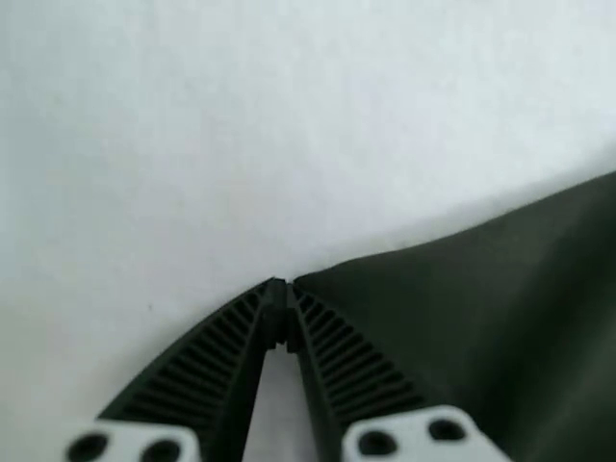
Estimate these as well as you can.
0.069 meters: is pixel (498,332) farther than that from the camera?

yes

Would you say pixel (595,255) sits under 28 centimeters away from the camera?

yes

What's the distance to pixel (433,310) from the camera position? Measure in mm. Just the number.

128

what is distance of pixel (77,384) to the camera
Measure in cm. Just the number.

12.7

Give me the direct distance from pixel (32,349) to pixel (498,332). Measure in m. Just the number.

0.136

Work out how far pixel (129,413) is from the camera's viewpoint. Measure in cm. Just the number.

8.2

